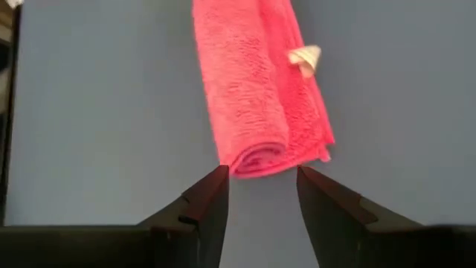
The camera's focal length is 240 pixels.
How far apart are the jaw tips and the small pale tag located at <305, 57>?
Roughly 3.6 in.
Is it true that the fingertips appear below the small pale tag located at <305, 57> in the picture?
Yes.
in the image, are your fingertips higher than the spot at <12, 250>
Yes.
